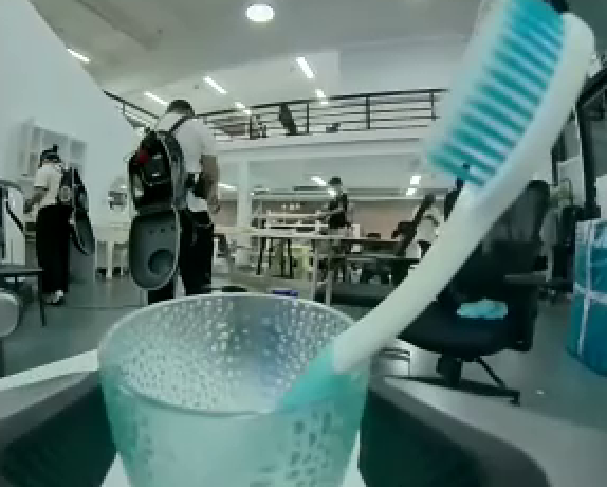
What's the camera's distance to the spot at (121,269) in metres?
4.29 m.

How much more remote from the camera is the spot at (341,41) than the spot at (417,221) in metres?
4.16 m.

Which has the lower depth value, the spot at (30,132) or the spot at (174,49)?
The spot at (30,132).

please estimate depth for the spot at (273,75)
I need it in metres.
6.48 m.

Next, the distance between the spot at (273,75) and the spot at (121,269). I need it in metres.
5.15 m.

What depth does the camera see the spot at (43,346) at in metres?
1.45 m.

